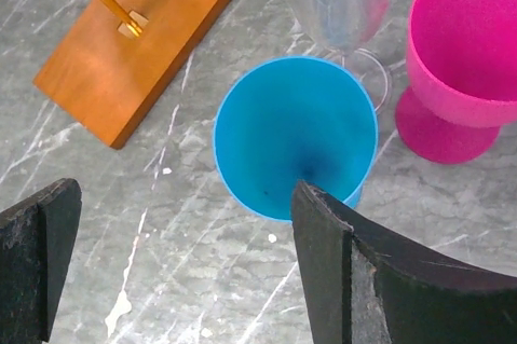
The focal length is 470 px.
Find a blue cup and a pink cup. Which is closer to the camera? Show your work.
Blue cup: pixel (297, 126), depth ≈ 29.7 cm
Pink cup: pixel (513, 13), depth ≈ 25.8 cm
Depths: 25.8 < 29.7
Closer to the camera: pink cup
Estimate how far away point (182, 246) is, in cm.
40.5
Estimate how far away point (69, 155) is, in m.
0.46
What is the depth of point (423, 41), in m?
0.26
